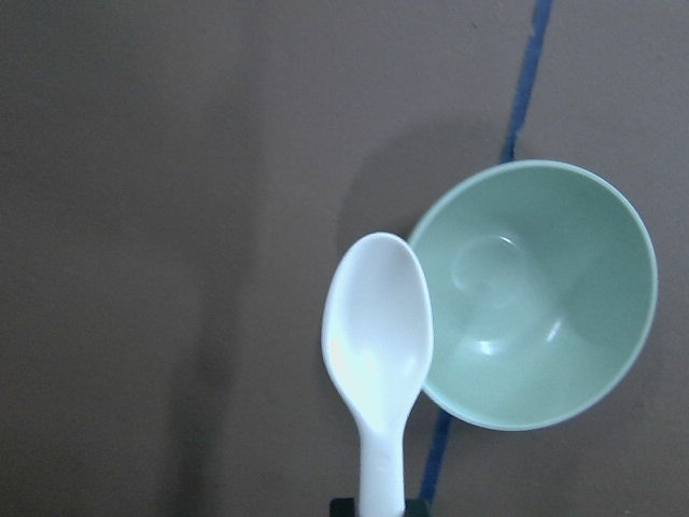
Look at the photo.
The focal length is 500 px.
(1) checking depth order, point (600, 489) or point (164, 242) nearer the camera?
Solution: Point (164, 242)
(2) Would you say point (652, 149) lies more than 0.5 m from where the camera is?
Solution: No
(3) Quick one: depth of point (586, 353)?
Solution: Approx. 0.284 m
(4) Where along the depth axis is point (268, 479), counting from the camera?
Solution: Approx. 0.303 m
(5) Can you estimate how far point (586, 353) is from point (652, 149)?
Solution: Approx. 0.134 m
(6) Where along the depth axis is point (173, 497), counting from the camera?
Solution: Approx. 0.299 m
(7) Determine whether point (26, 255) is located at a distance greater than 0.6 m from the camera.
Solution: No
